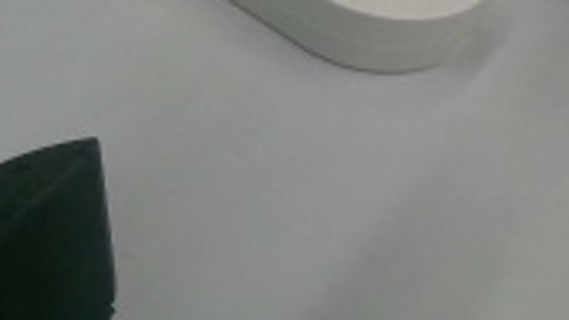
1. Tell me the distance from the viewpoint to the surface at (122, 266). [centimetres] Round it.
22 centimetres
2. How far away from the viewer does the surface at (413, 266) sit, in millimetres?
229 millimetres
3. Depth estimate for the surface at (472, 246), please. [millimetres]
235 millimetres
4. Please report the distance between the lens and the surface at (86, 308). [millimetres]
86 millimetres
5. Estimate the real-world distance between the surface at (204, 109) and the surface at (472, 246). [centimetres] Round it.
10 centimetres
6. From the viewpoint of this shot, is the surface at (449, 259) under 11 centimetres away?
No
